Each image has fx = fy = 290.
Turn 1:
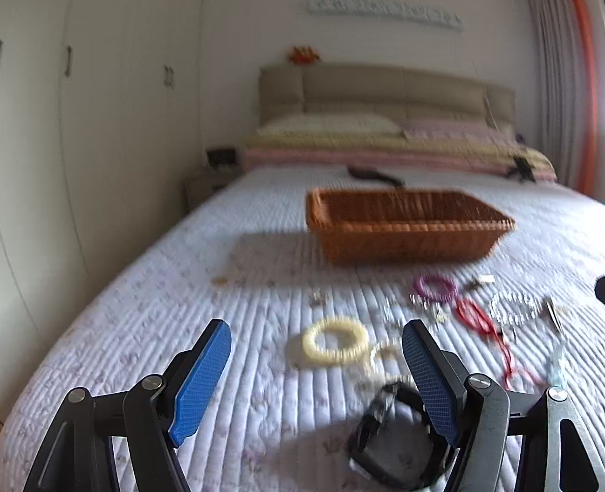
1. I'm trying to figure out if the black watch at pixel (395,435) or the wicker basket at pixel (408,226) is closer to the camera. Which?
black watch
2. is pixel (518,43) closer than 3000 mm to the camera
yes
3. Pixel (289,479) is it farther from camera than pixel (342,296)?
no
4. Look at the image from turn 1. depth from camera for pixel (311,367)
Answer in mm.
209
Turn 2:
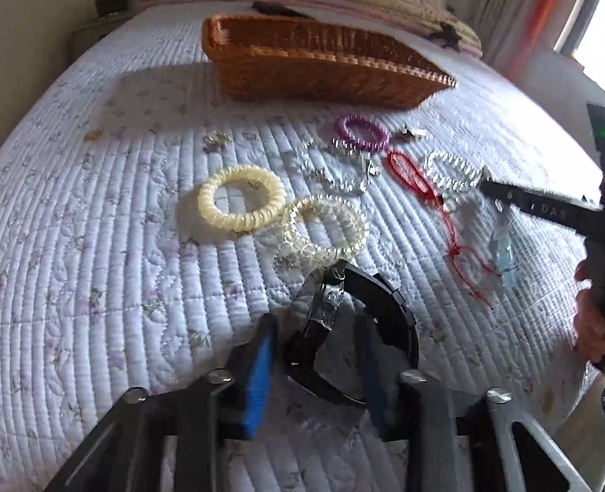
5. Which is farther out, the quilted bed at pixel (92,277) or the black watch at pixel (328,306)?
quilted bed
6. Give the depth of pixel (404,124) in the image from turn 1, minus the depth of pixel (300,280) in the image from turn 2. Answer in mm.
1165
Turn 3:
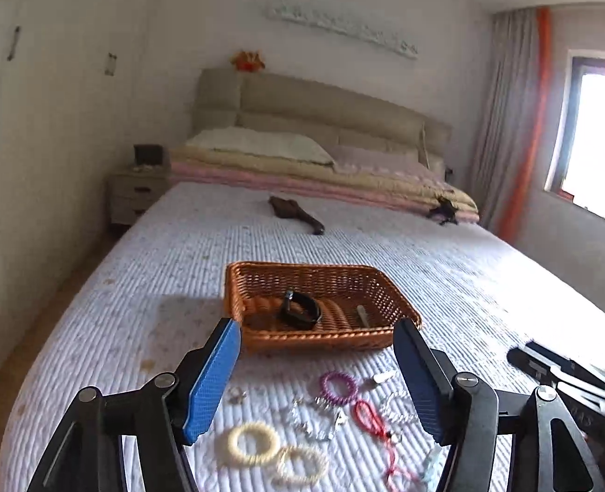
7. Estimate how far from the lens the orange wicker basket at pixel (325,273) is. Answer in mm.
518
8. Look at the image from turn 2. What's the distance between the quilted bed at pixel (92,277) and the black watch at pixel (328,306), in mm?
130
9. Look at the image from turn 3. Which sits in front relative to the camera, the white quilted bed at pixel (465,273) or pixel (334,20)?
white quilted bed at pixel (465,273)
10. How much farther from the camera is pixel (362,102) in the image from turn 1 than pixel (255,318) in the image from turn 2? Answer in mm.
1532
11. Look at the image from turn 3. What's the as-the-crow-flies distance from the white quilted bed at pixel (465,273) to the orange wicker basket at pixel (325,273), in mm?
543
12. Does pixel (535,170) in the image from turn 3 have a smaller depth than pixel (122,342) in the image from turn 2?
no
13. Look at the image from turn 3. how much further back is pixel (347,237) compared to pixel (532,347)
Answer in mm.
690
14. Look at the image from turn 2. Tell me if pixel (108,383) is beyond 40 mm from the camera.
yes
